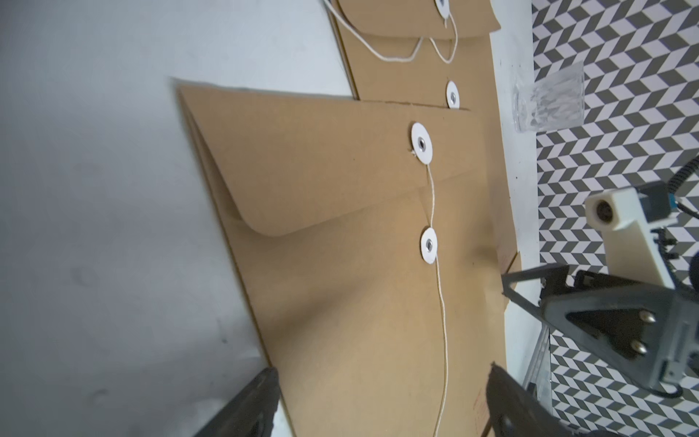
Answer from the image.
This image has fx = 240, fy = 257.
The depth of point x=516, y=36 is 38.4 centimeters.
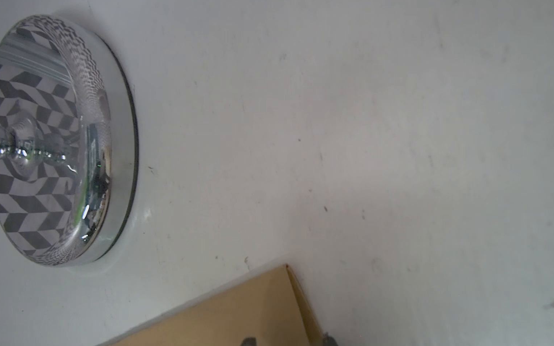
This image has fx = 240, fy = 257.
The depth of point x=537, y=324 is 6.8 centimeters.
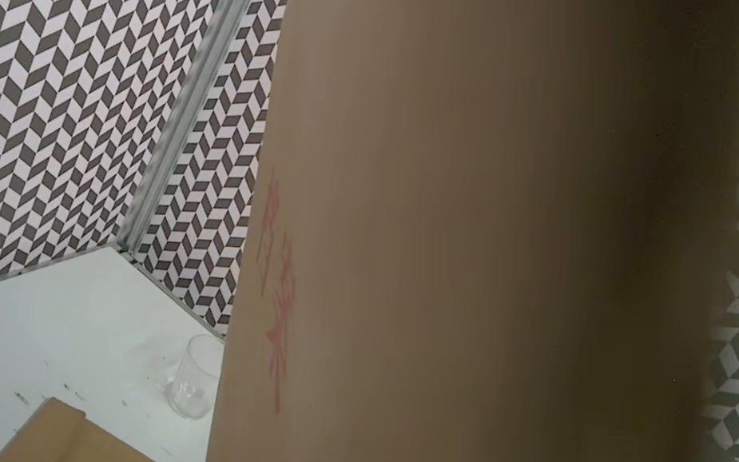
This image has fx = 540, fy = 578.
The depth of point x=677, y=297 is 7.1 centimeters.
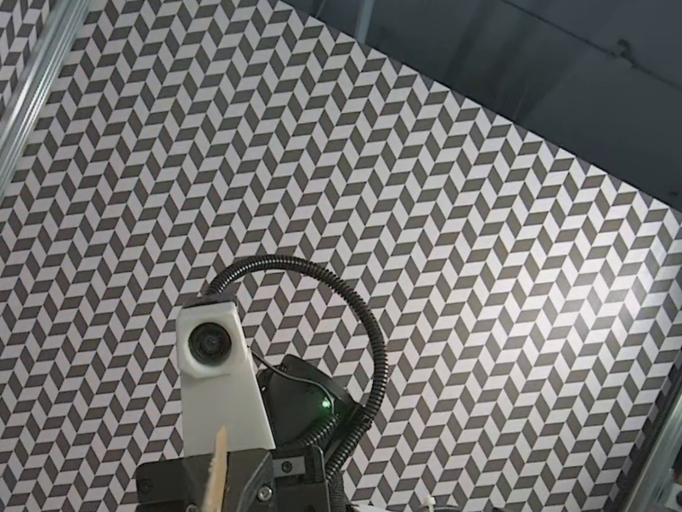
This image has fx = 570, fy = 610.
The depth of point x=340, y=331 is 83.7 centimeters.
